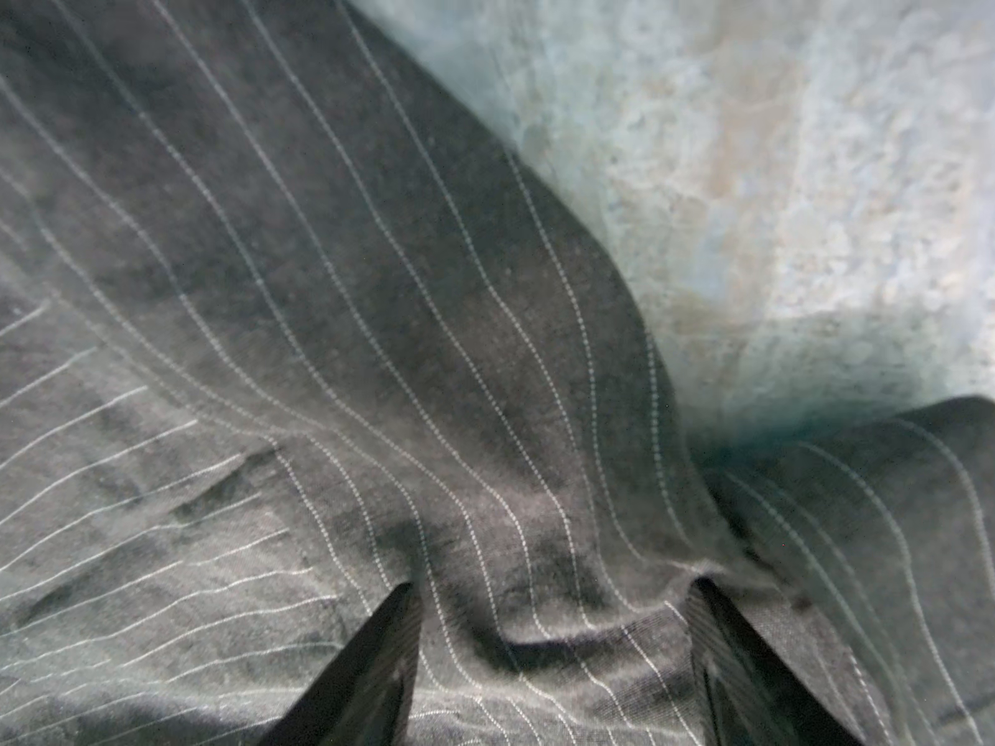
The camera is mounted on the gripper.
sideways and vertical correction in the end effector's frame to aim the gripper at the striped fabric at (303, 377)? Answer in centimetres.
left: 4.6 and up: 4.9
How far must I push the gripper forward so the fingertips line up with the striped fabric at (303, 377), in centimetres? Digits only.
1.1
